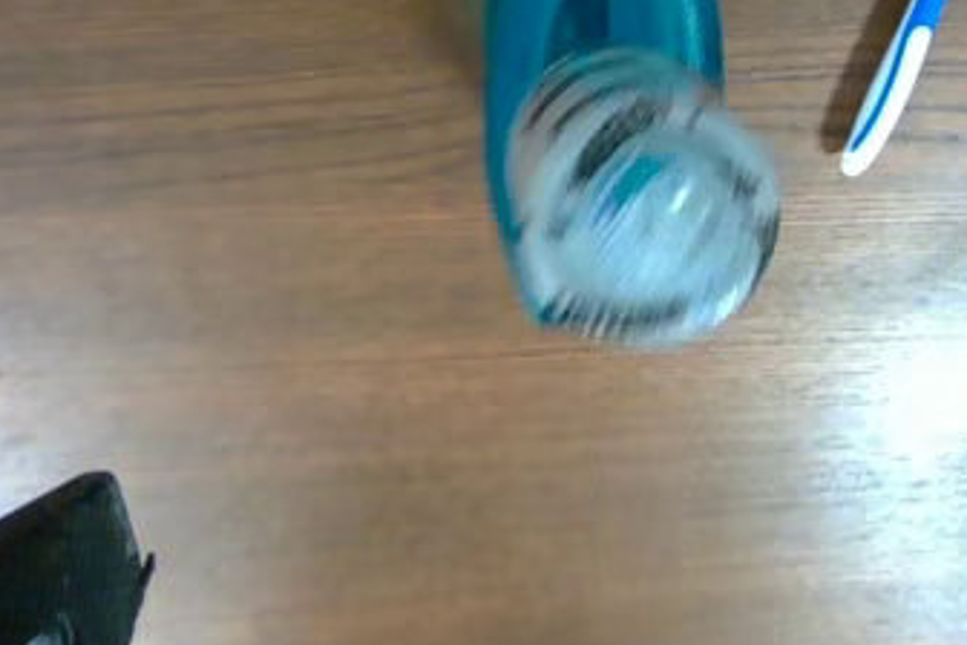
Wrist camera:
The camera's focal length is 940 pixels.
- What advance is still needed to bring the fingertips level with the bottle at <631, 177>? [inches]
- approx. 1.0 inches
- What's the left-right separation from the fingertips to the bottle at <631, 177>? [inches]
- right 0.2 inches
